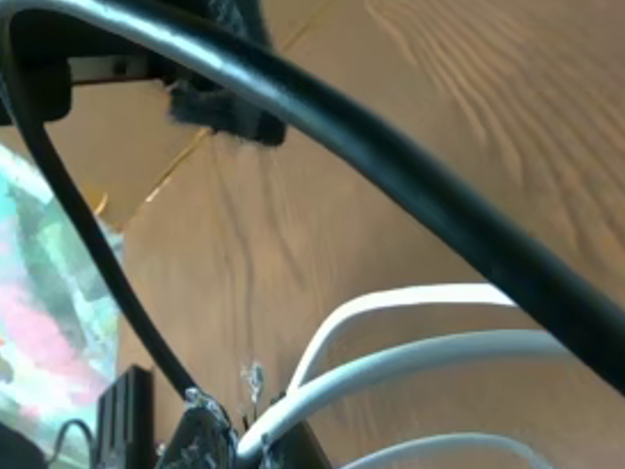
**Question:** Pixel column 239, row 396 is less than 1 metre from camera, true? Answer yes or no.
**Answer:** Yes.

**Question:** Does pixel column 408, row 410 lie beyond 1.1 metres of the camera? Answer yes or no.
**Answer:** No.

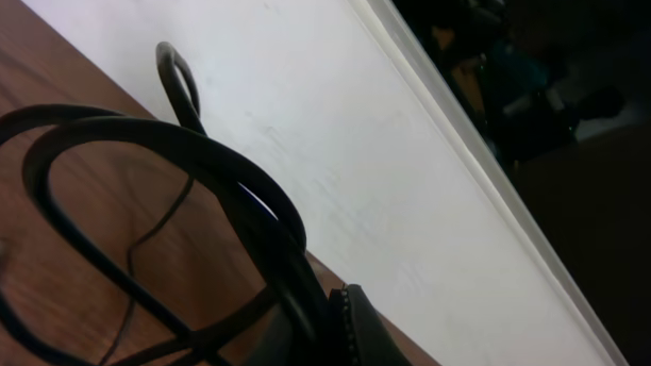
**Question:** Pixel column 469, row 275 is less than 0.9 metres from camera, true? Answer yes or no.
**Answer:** Yes.

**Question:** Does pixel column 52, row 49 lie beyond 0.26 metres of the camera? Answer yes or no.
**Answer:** Yes.

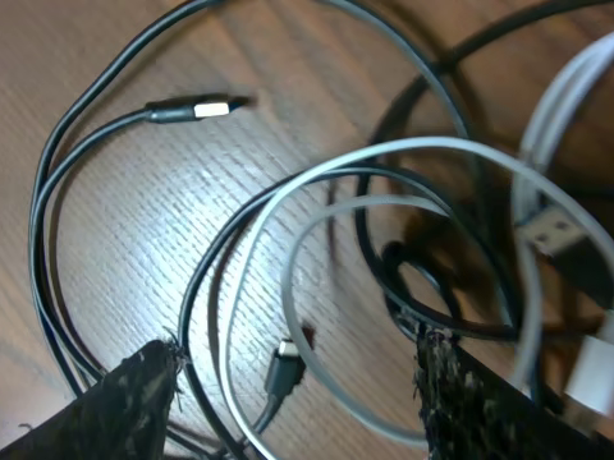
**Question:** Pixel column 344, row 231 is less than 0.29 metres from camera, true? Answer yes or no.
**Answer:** Yes.

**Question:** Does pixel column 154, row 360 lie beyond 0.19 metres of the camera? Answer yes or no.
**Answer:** No.

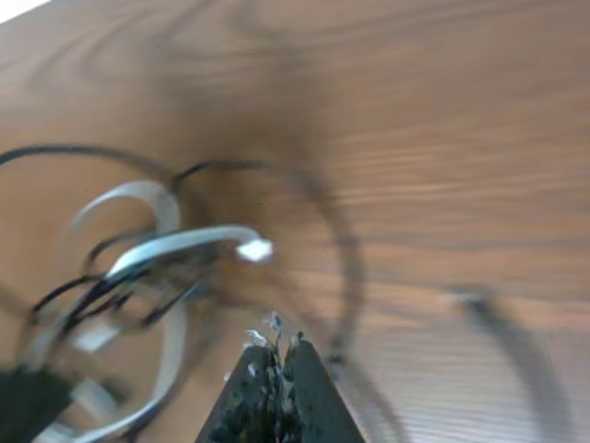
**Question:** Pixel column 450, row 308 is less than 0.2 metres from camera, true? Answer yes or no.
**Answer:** No.

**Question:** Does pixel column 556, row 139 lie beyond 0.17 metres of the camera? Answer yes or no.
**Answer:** Yes.

